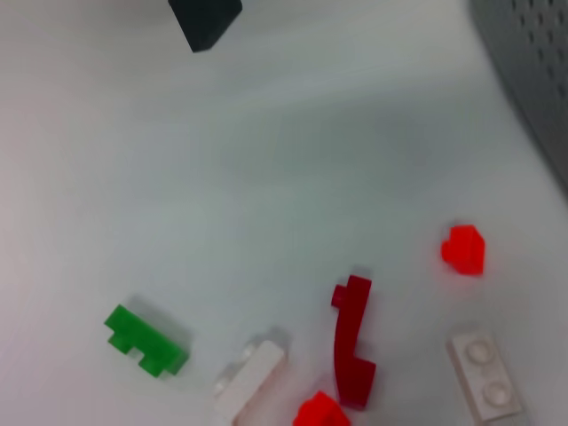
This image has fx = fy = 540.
**Question:** Depth to pixel column 177, row 388, please.
Options: 8.0 in | 3.7 in
**Answer:** 8.0 in

**Question:** Depth to pixel column 241, row 204, please.
Options: 9.4 in | 5.7 in
**Answer:** 9.4 in

**Question:** Depth to pixel column 513, row 379, please.
Options: 8.0 in | 1.8 in | 3.8 in
**Answer:** 8.0 in

**Question:** Depth to pixel column 97, row 50, please.
Options: 7.1 in | 3.0 in | 11.1 in | 4.6 in
**Answer:** 11.1 in

**Question:** Depth to pixel column 472, row 51, please.
Options: 42.9 in | 10.8 in | 21.5 in
**Answer:** 10.8 in

**Question:** Depth to pixel column 325, row 246, please.
Options: 17.9 in | 4.5 in | 9.0 in
**Answer:** 9.0 in

**Question:** How far is pixel column 292, row 138 from where the picture was taken?
Options: 10.0 in | 3.3 in | 1.9 in | 5.8 in
**Answer:** 10.0 in

**Question:** Can you estimate how far pixel column 241, row 204 is from pixel column 325, row 246?
Options: 3.3 in | 1.6 in | 0.8 in
**Answer:** 1.6 in

